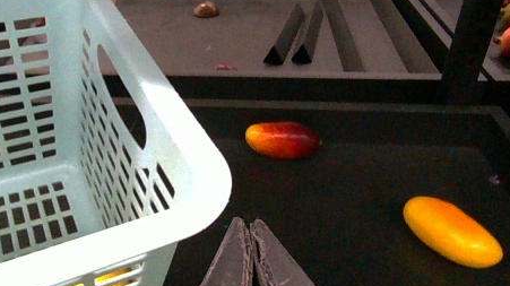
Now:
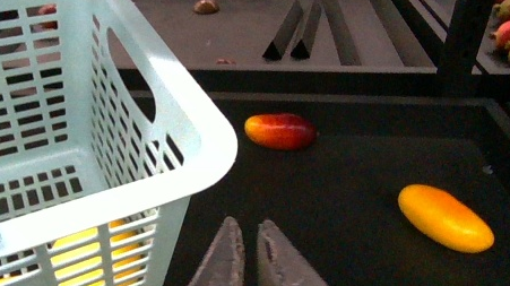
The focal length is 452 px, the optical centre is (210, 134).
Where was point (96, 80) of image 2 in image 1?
[86, 96]
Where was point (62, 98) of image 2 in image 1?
[51, 113]
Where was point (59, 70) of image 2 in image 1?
[48, 84]
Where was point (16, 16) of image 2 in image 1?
[3, 29]
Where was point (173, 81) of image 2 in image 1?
[164, 109]
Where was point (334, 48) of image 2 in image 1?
[336, 52]
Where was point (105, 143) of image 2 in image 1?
[94, 161]
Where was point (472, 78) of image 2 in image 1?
[477, 85]
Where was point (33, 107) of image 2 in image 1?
[20, 122]
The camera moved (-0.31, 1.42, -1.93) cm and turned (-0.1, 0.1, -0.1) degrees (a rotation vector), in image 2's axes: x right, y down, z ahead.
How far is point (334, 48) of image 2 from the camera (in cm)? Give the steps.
Match in image 1: (336, 52)
Lens distortion: small
With the camera's turn undone = (336, 52) rotated by (0.1, -0.1, 0.1) degrees = (335, 51)
Parallax in y = 51 - 48 = 3 px, too small to triangulate
Depth by eye: about 114.4 cm
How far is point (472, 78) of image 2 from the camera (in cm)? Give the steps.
Match in image 1: (477, 85)
Lens distortion: small
With the camera's turn undone = (477, 85) rotated by (0.1, -0.1, 0.1) degrees = (476, 85)
Parallax in y = 85 - 78 = 7 px, too small to triangulate
Depth by eye: about 85.0 cm
